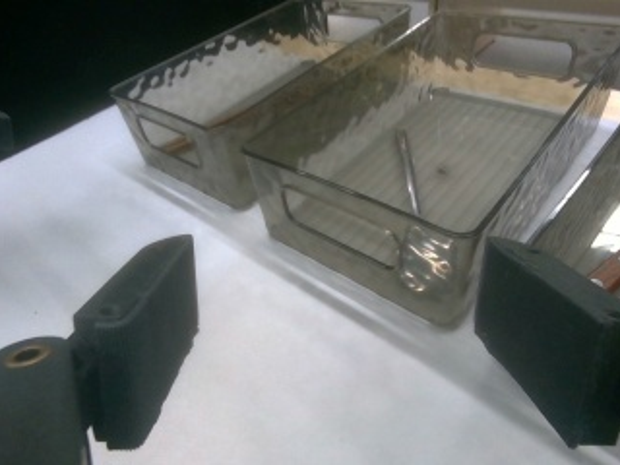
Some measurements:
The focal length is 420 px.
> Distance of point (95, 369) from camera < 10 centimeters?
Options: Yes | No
Yes
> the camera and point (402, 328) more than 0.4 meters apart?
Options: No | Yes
No
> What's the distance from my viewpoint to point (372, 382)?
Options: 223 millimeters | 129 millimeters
223 millimeters
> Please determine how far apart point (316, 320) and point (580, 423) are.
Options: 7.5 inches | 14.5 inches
7.5 inches
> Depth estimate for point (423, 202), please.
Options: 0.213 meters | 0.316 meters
0.316 meters
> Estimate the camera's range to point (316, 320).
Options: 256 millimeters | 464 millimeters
256 millimeters
